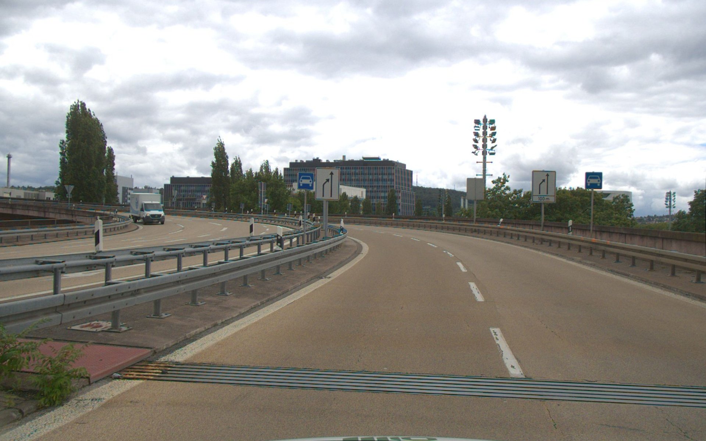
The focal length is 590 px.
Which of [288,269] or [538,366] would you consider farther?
[288,269]

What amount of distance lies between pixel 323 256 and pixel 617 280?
10.5 m

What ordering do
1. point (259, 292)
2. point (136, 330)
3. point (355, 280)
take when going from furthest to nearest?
point (355, 280), point (259, 292), point (136, 330)

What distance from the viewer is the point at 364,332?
337 inches

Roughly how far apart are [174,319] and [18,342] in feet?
12.1

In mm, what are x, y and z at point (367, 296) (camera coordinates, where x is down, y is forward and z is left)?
(1587, 12395, -183)

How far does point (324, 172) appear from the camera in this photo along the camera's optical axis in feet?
101

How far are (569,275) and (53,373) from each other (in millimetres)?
14353

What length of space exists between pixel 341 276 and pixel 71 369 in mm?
11462

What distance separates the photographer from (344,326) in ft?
29.1

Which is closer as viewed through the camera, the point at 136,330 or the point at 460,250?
the point at 136,330

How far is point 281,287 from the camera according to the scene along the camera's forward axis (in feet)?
43.2

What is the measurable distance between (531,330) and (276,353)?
13.2 ft

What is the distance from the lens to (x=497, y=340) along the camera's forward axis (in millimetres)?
7966

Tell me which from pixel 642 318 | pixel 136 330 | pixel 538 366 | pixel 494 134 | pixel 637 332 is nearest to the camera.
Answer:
pixel 538 366

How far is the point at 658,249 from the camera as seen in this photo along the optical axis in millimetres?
18708

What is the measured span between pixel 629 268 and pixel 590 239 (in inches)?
308

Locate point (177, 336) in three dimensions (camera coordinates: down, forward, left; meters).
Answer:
(1.47, 7.63, 2.33)

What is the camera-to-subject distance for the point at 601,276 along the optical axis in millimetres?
16204

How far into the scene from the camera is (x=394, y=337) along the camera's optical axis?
817 centimetres

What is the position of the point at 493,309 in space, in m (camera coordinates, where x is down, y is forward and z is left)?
(1.60, 10.67, -2.42)

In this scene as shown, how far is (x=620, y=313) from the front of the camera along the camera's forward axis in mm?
10336

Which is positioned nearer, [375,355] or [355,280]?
[375,355]
